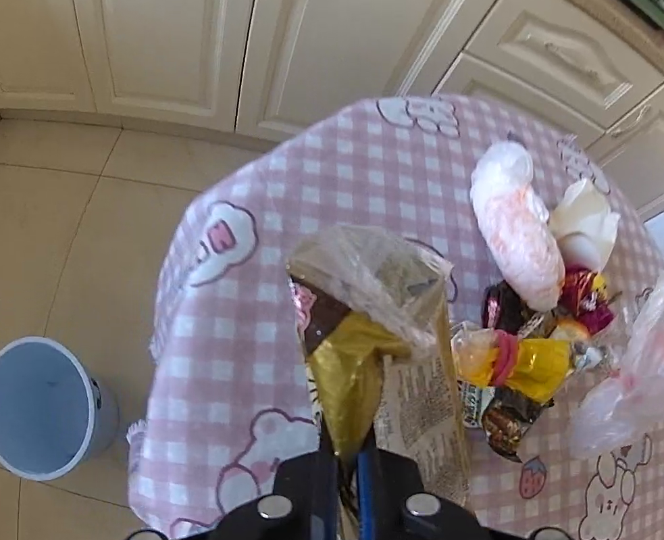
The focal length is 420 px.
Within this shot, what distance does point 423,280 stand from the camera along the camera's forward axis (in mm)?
145

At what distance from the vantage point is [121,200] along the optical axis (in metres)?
0.980

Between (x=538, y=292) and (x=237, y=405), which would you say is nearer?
(x=237, y=405)

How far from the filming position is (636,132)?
0.756 m

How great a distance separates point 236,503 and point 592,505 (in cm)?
28.1

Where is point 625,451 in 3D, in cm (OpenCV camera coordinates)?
(26.6, 15.5, 27.9)

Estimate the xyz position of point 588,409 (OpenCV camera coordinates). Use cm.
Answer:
(13.0, 6.7, 17.3)

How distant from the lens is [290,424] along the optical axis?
22.4cm

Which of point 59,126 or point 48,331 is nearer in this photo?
point 48,331

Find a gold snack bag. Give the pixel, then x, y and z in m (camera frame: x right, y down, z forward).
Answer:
(359, 367), at (0.007, 0.024, 0.099)

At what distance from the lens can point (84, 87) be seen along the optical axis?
87.4 centimetres

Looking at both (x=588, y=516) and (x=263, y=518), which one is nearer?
(x=263, y=518)

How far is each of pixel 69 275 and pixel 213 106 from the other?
21.40 inches

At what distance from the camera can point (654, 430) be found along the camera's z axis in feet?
0.974

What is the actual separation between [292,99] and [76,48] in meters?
0.555

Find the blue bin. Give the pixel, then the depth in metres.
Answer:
[38, 408], 0.700 metres

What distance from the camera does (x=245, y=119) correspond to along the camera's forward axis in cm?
99.5

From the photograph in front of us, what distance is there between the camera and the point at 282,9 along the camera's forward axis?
2.242 ft

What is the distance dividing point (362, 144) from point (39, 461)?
2.583 ft
